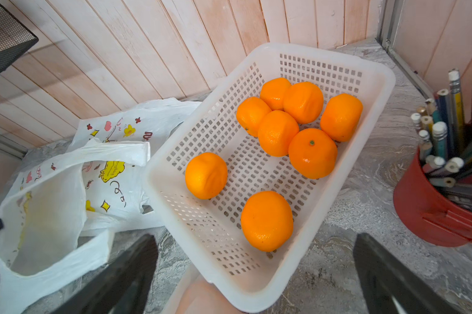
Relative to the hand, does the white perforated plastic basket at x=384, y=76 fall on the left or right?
Right, judging by the image.
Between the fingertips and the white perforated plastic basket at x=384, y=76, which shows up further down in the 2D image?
The fingertips are further down in the 2D image.
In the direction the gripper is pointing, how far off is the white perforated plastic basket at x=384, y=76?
23.5 centimetres ahead.
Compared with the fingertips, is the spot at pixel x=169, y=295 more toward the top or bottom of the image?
The spot at pixel x=169, y=295 is nearer the bottom of the image than the fingertips.
